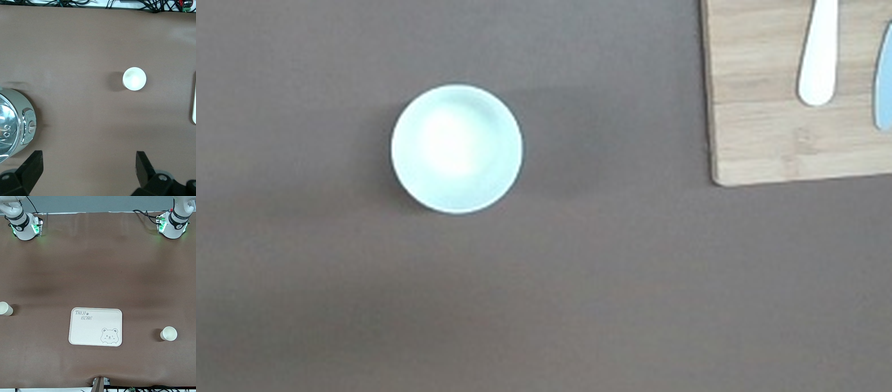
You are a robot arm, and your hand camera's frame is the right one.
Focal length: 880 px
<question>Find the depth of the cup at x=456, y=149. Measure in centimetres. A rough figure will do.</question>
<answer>57 cm</answer>
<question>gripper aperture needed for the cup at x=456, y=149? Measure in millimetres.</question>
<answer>80 mm</answer>
